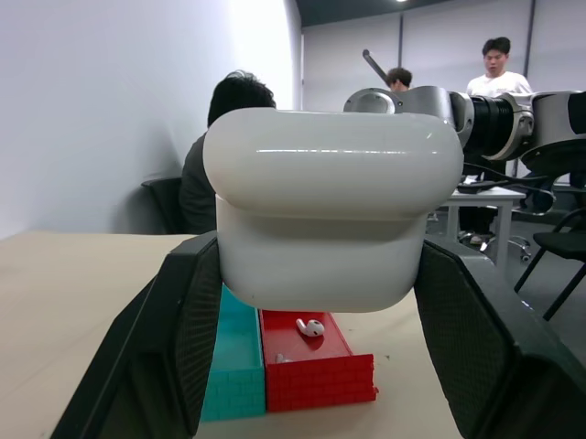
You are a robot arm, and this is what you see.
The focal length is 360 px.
Query: What is the true 3D distance from pixel (289, 275) to pixel (228, 401)? [inches] Roughly is fine. Write numbers in words.
Result: eight inches
Query: which one closer to camera, pixel (104, 346) or pixel (256, 301)?
Result: pixel (104, 346)
Query: What's the depth of pixel (228, 401) in this frame? [inches] Roughly is fine. Write numbers in words.
Result: ten inches
Query: When you look at this picture and think about how far things are from the camera, which would you say is nearer, pixel (430, 145) or pixel (287, 368)?
Result: pixel (430, 145)
Query: Tell me the distance from the viewpoint to pixel (326, 168). [inches] Roughly is fine. Write numbers in words.
Result: three inches
Query: distance camera pixel (289, 275)
[inches] Roughly is fine. Write numbers in words.
Result: four inches
